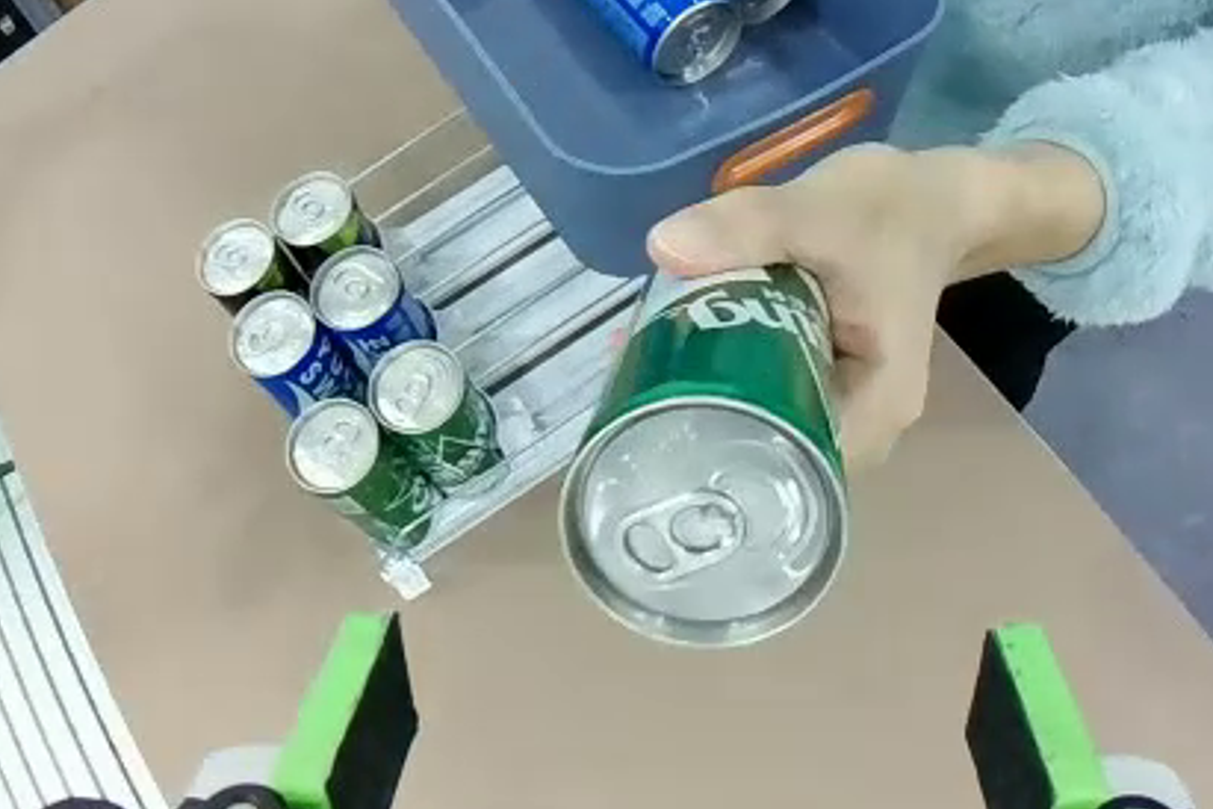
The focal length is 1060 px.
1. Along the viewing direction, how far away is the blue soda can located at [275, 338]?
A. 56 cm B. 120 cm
A. 56 cm
